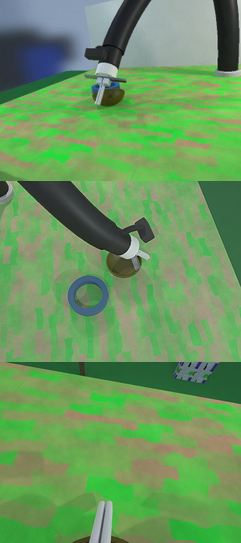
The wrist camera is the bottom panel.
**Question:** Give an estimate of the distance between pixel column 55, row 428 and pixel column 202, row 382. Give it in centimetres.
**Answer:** Around 262.1 centimetres.

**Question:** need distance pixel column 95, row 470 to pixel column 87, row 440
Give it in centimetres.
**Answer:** Around 4.6 centimetres.

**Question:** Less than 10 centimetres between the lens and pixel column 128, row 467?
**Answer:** Nope.

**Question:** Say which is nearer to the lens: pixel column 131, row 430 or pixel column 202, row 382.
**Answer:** Pixel column 131, row 430.

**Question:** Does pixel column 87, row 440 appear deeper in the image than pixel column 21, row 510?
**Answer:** Yep.

